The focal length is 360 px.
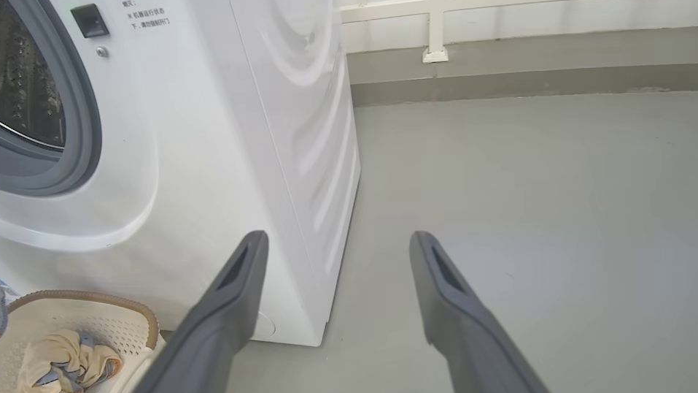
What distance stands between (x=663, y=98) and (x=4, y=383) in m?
1.363

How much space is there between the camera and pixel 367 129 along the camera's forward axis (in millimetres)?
947

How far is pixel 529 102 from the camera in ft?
3.031

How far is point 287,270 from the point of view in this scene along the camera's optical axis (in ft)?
1.257

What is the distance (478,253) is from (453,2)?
0.655m

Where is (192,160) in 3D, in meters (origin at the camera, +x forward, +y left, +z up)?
(0.293, 0.131, 0.030)

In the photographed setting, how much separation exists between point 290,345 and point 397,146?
0.519 meters

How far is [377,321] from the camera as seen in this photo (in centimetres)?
54.3

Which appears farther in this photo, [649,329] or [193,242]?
[649,329]

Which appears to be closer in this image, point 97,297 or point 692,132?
point 97,297

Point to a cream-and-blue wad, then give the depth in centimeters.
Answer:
(66, 374), 46.7 centimeters

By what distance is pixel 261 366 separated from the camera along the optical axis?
0.512 m

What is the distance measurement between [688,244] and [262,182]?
0.644m

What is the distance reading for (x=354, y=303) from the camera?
1.872 feet

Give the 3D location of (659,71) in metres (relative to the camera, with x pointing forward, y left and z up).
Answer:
(0.848, -0.726, 0.293)

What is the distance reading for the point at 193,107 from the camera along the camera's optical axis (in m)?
0.257

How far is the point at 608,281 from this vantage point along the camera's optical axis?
537mm

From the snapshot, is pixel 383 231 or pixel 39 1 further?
pixel 383 231
